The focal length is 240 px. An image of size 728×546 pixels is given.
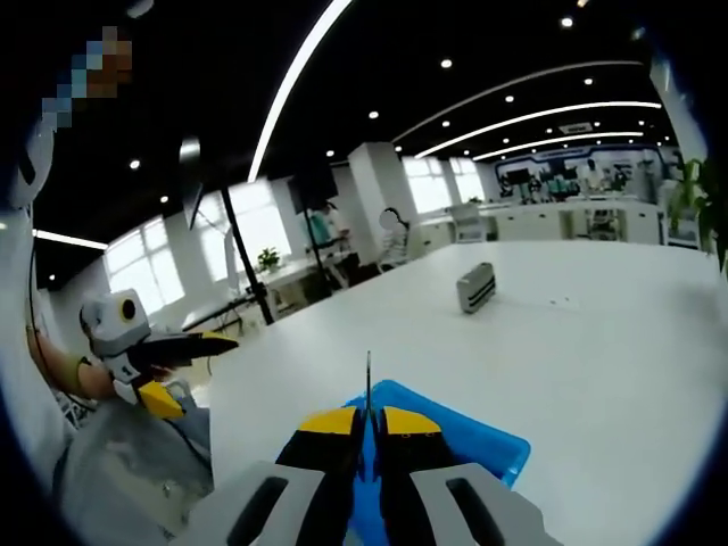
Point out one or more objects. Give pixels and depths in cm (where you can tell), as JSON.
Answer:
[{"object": "container", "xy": [478, 437], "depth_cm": 14.5}, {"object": "tweezers", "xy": [369, 379]}]

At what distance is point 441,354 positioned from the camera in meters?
0.343

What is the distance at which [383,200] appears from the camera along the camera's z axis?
3.902 metres

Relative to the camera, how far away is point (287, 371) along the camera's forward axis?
41.9 cm

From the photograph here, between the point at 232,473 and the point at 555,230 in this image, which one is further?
the point at 555,230

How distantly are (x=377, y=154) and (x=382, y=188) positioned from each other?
658 millimetres

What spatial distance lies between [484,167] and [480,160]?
20.1 cm

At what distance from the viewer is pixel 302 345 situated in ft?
1.704

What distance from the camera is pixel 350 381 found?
34.2 cm

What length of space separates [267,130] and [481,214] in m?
2.784

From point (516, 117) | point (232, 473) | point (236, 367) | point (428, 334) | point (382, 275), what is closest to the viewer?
point (232, 473)

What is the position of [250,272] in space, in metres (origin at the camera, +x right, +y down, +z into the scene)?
(-0.459, -0.073, 0.873)

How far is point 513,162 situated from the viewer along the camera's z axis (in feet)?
14.413

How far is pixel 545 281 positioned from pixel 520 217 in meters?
2.191

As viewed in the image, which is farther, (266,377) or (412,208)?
(412,208)

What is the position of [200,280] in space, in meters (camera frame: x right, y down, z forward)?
(-2.878, -0.183, 3.454)

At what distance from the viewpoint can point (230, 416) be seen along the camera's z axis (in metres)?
0.307

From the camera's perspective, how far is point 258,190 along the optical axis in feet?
12.674
